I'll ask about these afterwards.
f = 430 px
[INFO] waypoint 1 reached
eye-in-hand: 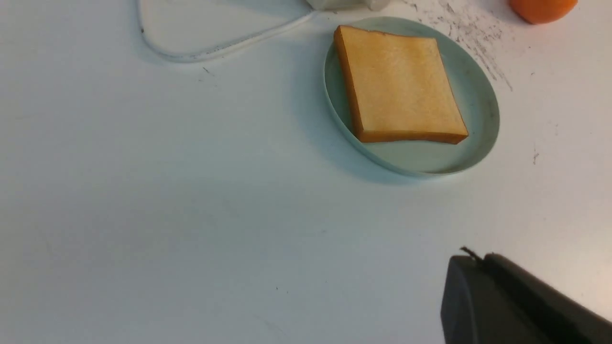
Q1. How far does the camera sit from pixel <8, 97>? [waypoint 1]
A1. That's 32.7 centimetres.

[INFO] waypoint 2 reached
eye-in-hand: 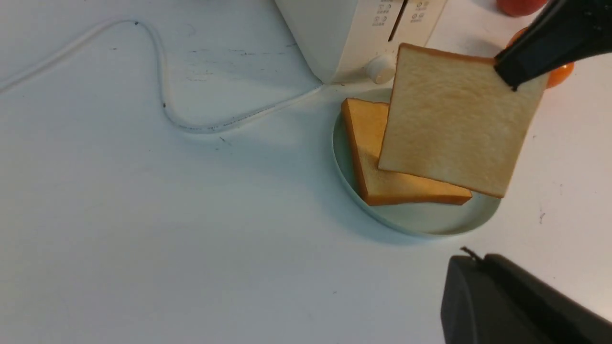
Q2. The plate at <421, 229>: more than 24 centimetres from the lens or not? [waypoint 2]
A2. Yes

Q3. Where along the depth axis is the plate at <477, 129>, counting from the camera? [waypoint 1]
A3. I'd estimate 43.8 centimetres.

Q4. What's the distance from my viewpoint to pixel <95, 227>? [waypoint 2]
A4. About 33.4 centimetres.

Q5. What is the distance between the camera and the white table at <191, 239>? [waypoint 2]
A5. About 34.7 centimetres from the camera.

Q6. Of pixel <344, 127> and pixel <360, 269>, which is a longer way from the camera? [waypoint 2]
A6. Pixel <344, 127> is the more distant one.

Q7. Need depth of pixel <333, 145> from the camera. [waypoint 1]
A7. 38.6 centimetres or so.

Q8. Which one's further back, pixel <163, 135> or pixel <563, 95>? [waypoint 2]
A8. Farther: pixel <563, 95>

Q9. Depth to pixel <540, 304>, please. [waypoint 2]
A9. Its depth is about 9.2 centimetres.

